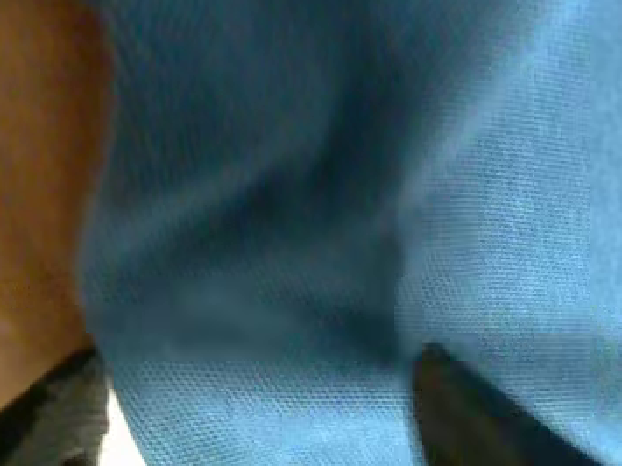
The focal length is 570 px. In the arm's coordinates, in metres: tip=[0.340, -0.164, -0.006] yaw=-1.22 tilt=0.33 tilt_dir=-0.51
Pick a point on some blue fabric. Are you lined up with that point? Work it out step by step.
Blue fabric: pixel (461, 146)
Spot straight below the gripper: (249, 366)
Gap right in the image ~ 0.037 m
Gap up in the image ~ 0.037 m
Image right, in the arm's axes = (cos(yaw), sin(yaw)) = (cos(-1.22), sin(-1.22)) = (0.344, -0.939)
Image up, in the arm's axes = (-sin(yaw), cos(yaw)) = (0.939, 0.344)
Move = gap right * image right + gap up * image up = 0.037 * (0.344, -0.939) + 0.037 * (0.939, 0.344) = (0.047, -0.022) m
New position = tip + move = (0.340, -0.164) + (0.047, -0.022) = (0.387, -0.186) m
Length of the move = sqrt(0.047**2 + (-0.022)**2) = 0.052 m
Lined up (within 0.02 m)? 0.052 >= 0.02, so no
